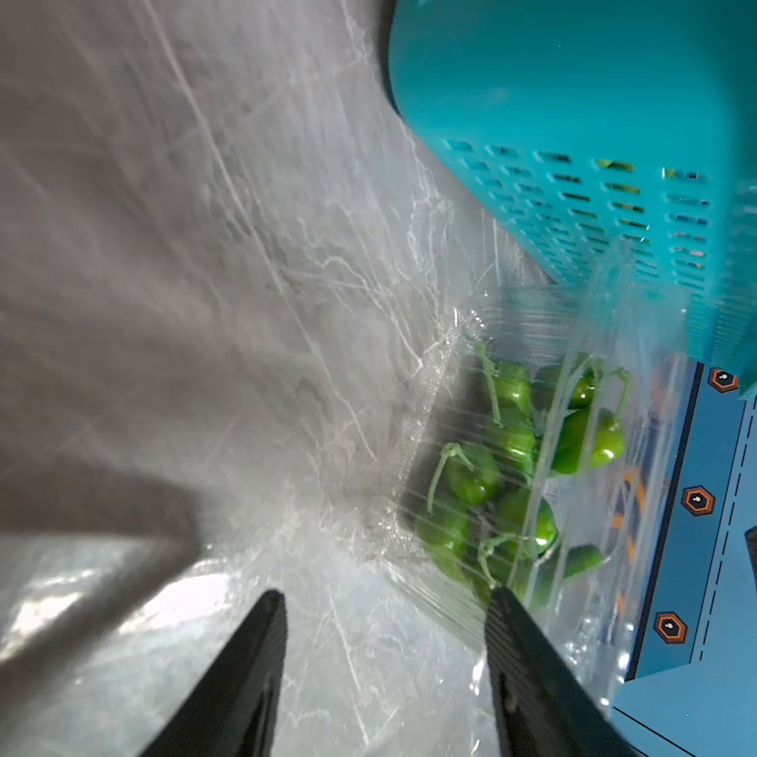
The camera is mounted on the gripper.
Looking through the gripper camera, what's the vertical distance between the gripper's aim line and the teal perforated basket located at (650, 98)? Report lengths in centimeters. A correction of 9cm up.
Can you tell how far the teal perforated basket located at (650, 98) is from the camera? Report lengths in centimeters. Around 7cm.
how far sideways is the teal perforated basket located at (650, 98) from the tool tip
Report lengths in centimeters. Just about 4cm to the right.
